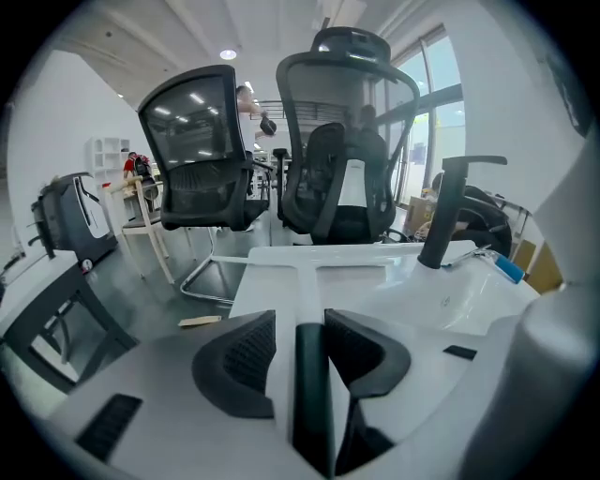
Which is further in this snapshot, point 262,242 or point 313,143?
point 262,242

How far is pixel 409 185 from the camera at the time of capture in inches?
107.29

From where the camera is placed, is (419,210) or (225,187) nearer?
(225,187)

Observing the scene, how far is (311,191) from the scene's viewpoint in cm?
53.4

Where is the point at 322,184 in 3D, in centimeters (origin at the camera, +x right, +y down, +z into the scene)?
(8.6, -21.4, 50.7)

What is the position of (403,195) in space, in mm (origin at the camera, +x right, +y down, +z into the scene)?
(2573, -1123, 2937)

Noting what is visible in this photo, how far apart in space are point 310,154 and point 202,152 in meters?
0.42

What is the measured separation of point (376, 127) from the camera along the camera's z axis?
392 millimetres

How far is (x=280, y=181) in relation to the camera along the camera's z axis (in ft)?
2.36

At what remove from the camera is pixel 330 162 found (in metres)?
0.47

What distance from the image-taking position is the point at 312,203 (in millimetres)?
543

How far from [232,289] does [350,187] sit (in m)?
0.81

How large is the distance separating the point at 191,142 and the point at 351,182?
2.002ft

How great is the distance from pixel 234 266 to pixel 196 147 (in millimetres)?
792

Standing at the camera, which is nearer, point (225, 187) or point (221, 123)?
point (221, 123)

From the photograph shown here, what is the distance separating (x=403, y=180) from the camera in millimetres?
2851

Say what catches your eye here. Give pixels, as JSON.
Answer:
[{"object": "squeegee", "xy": [307, 277]}]

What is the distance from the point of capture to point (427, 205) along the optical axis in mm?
1466
